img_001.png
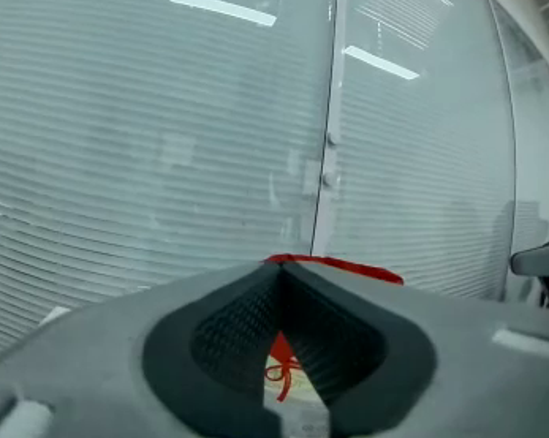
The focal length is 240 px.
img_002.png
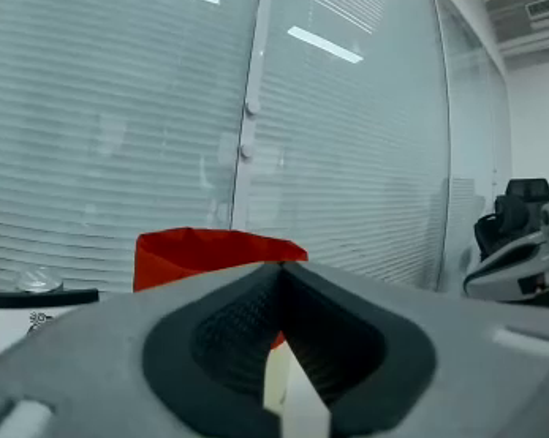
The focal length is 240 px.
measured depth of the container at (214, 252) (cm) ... 34
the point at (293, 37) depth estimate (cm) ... 49
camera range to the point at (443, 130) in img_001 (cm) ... 64
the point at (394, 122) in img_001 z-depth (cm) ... 57
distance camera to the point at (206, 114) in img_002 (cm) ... 44
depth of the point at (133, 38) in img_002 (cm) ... 33
